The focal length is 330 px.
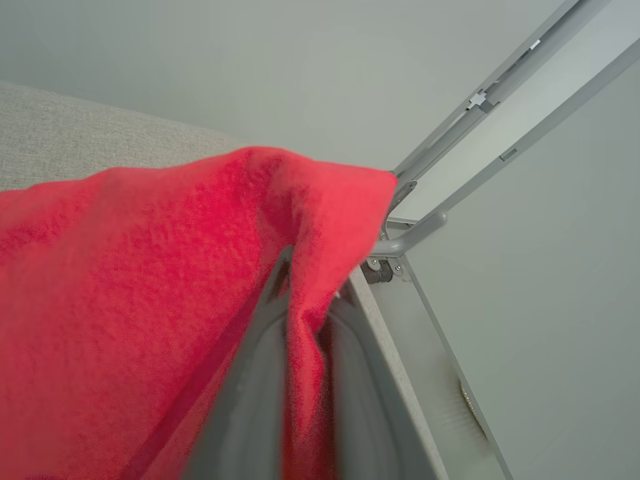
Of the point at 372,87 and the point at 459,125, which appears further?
the point at 459,125

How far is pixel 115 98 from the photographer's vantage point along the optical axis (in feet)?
1.728

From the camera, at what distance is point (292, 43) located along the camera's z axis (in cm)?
55.3

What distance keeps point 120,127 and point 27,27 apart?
317 mm

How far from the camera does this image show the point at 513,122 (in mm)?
868

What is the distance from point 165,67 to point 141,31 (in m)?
0.059

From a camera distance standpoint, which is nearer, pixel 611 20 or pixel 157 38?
pixel 157 38

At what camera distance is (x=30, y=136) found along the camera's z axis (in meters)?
0.227

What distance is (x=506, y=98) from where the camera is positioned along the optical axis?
0.814m

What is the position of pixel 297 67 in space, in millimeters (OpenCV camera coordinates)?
(-41, -314, 589)

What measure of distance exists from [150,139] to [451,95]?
697mm

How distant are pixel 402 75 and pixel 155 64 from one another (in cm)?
46.3

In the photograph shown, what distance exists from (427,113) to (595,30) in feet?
1.310

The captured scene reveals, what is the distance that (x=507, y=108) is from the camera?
85.2cm

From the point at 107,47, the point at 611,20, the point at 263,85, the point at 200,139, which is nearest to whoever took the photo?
the point at 200,139

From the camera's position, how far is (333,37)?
22.34 inches

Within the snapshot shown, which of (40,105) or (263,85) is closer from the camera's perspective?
(40,105)

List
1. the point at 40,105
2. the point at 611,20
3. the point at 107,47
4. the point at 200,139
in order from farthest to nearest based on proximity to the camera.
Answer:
the point at 611,20, the point at 107,47, the point at 200,139, the point at 40,105

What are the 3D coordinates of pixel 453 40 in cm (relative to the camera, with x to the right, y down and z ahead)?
(26.3, -39.6, 64.6)

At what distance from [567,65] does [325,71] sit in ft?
1.968

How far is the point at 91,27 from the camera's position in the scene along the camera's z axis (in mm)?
442

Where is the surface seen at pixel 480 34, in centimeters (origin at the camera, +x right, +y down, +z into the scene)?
(32.1, -41.3, 65.3)

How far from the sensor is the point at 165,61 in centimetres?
51.0
